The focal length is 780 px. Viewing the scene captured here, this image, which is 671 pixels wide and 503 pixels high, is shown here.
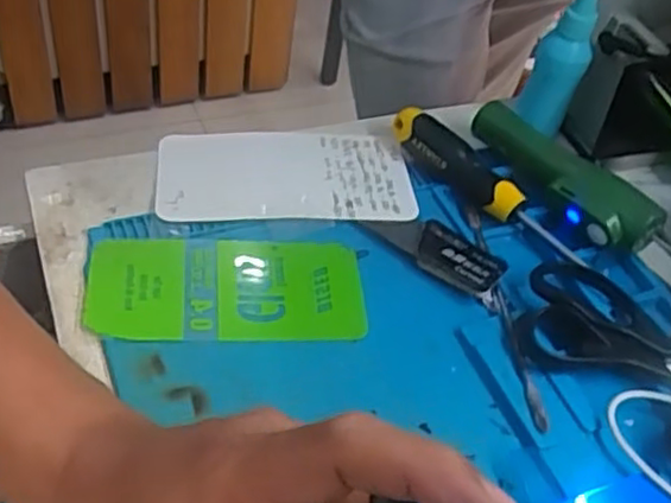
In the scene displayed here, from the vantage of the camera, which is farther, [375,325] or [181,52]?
[181,52]

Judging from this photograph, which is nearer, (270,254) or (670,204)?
(270,254)

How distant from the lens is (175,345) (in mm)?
409

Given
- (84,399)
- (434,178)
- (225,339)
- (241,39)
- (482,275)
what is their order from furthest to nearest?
(241,39)
(434,178)
(482,275)
(225,339)
(84,399)

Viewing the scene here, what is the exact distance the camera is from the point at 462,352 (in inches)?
16.91

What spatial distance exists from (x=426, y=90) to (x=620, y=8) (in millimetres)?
211

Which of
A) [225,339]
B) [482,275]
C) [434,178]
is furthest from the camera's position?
[434,178]

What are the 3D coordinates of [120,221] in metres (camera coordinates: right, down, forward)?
(-0.130, -0.018, 0.465)

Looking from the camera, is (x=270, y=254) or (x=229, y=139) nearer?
(x=270, y=254)

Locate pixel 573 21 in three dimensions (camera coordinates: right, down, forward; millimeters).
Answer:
(152, -147, 509)

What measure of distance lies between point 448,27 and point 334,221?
0.29 metres

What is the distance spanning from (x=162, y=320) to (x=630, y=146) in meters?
0.34

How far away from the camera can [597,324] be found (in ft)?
1.42

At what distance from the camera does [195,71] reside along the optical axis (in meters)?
1.75

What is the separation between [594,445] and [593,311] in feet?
0.25

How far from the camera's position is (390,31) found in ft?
2.31

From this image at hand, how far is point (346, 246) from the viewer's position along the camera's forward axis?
0.47 m

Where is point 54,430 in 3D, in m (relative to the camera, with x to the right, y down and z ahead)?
(-0.108, 0.069, 0.295)

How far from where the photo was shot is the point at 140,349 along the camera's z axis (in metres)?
0.40

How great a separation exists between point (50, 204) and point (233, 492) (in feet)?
0.96

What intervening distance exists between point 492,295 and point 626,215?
101 mm

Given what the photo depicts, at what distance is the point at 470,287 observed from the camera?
1.484 ft

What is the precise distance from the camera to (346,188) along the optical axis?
0.50 meters
